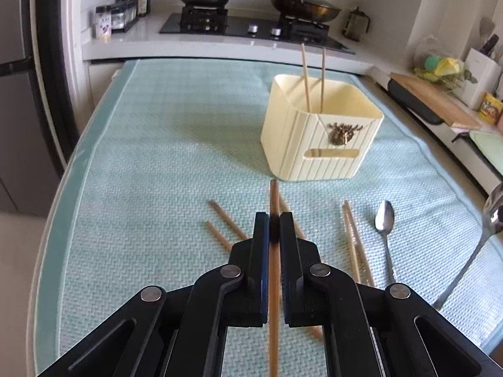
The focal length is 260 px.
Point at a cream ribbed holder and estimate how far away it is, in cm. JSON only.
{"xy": [305, 146], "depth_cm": 36.1}
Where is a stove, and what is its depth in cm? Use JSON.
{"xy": [193, 20], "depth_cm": 85.6}
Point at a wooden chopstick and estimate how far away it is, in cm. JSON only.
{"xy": [214, 204], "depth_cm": 33.8}
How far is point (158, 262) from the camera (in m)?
0.256
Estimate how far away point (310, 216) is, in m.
0.359
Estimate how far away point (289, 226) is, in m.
0.106
